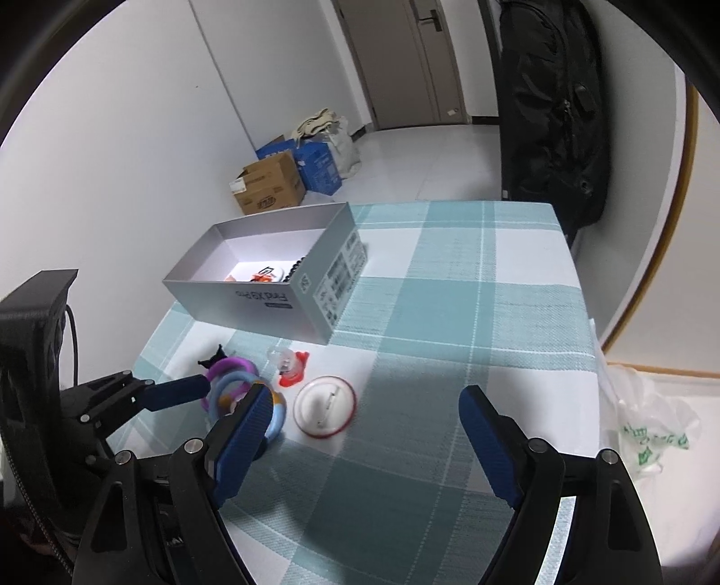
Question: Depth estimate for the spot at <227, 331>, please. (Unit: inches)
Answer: Around 9.4 inches.

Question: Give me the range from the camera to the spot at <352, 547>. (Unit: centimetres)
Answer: Around 10.4 centimetres.

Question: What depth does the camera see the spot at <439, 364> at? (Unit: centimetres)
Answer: Around 16.4 centimetres.

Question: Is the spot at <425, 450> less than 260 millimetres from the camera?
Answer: Yes.

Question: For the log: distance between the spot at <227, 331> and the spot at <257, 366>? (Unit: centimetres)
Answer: Around 6.4 centimetres.

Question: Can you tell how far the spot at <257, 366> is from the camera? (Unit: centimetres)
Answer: Around 20.2 centimetres.

